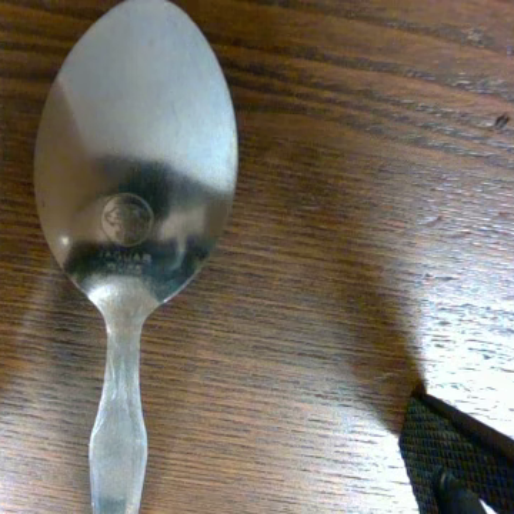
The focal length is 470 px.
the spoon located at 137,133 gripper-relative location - 6 millimeters left, then 60 millimeters up, then 6 millimeters back
